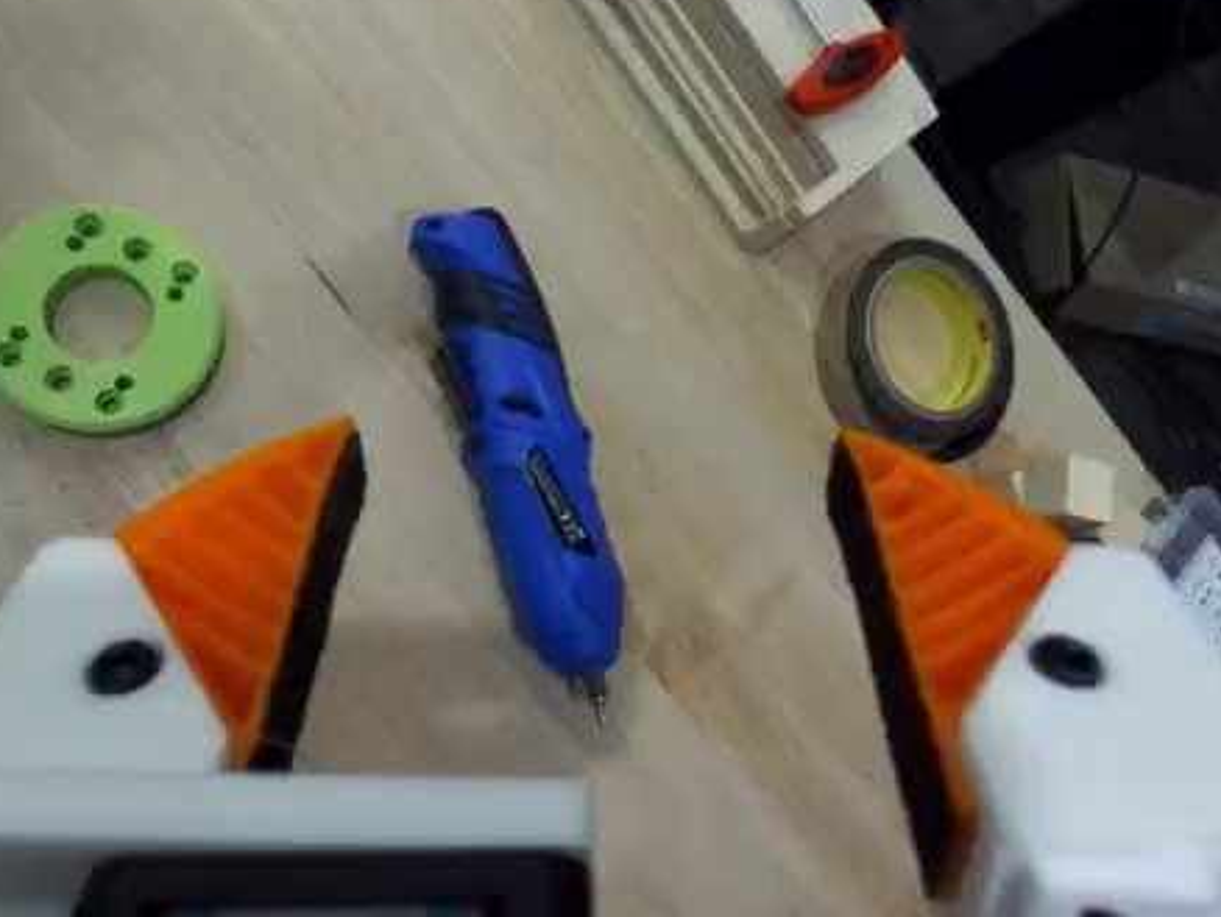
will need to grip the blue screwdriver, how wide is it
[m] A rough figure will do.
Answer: 0.05 m.
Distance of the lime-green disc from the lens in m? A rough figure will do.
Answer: 0.39 m.
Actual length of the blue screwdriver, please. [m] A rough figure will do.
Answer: 0.22 m.
